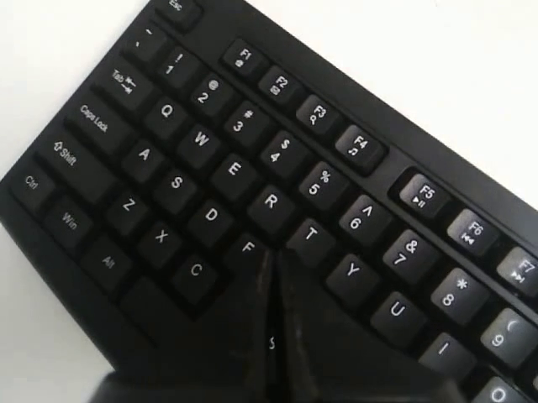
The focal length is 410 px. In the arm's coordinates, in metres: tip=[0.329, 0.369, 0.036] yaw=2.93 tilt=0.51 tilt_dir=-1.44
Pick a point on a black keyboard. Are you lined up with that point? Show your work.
Black keyboard: at (203, 138)
Spot straight below the gripper: (285, 288)
Error right in the image ≈ -0.035 m
Error up in the image ≈ 0.056 m
Image right, in the arm's axes = (cos(yaw), sin(yaw)) = (cos(2.93), sin(2.93)) = (-0.978, 0.210)
Image up, in the arm's axes = (-sin(yaw), cos(yaw)) = (-0.210, -0.978)
Move = error right × image right + error up × image up = -0.035 × (-0.978, 0.210) + 0.056 × (-0.210, -0.978) = (0.022, -0.062) m
Goal = tip + move = (0.329, 0.369) + (0.022, -0.062) = (0.351, 0.307) m
Distance to move = √(0.022² + (-0.062)²) = 0.066 m
Lined up (within 0.02 m)? 0.066 ≥ 0.02, so no
